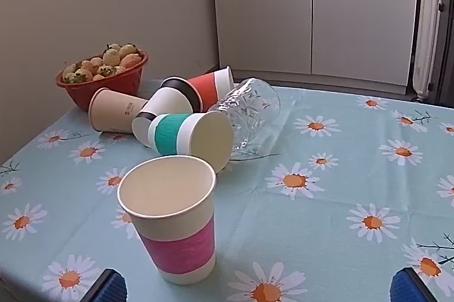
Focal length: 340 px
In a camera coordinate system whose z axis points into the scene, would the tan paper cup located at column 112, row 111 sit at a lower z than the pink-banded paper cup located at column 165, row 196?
no
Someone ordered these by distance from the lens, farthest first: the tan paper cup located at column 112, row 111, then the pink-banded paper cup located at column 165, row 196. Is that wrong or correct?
correct
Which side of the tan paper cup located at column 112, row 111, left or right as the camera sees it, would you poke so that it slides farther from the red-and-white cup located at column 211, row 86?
right
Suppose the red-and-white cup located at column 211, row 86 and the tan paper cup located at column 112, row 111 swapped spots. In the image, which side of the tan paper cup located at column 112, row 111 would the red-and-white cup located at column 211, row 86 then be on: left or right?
left
